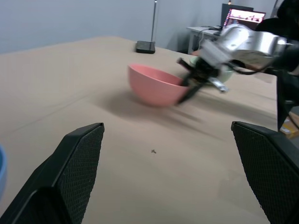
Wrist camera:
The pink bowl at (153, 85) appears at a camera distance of 34.6 centimetres.
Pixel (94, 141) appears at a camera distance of 8.8 centimetres.
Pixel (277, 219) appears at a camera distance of 6.5 centimetres.
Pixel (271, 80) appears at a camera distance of 65.6 centimetres.
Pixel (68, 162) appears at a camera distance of 6.3 centimetres.
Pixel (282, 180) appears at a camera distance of 6.3 centimetres.
